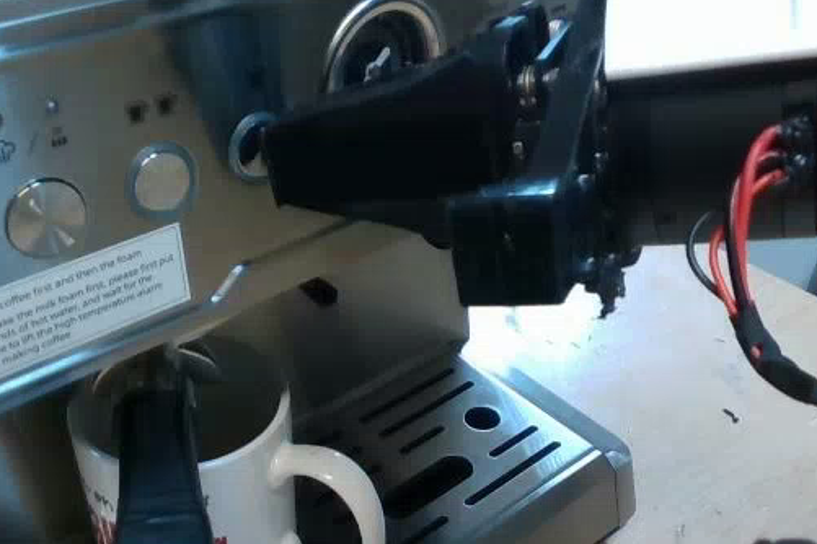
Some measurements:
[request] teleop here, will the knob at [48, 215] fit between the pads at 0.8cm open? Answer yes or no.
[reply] no
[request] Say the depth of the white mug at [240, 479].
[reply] The camera is 35.5cm from the white mug at [240, 479].
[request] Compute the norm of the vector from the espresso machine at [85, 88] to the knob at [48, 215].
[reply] About 3.0cm.
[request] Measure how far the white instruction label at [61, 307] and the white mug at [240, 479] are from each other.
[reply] It comes to 12.5cm.
